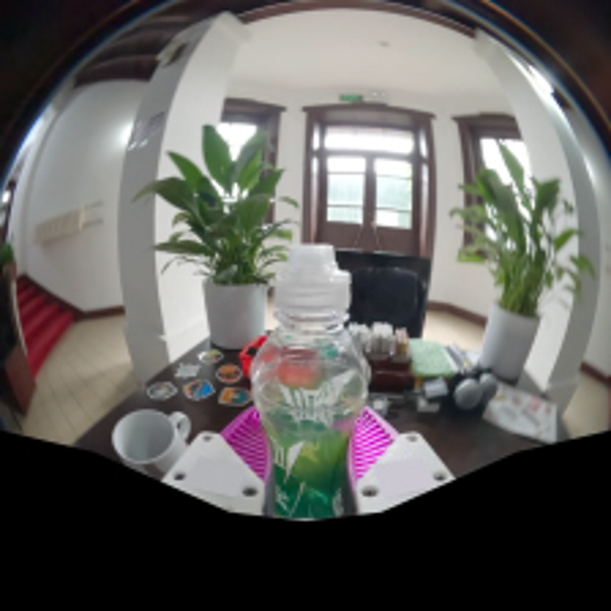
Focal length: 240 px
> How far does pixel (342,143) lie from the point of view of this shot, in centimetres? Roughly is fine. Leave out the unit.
299
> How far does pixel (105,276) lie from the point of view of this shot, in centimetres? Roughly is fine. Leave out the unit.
226
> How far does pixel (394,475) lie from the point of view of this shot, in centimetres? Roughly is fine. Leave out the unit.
6
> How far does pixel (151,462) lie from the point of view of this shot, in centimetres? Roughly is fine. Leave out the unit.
14
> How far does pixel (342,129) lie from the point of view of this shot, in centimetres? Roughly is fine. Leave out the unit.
292
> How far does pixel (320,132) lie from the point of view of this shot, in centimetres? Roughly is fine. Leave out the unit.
299
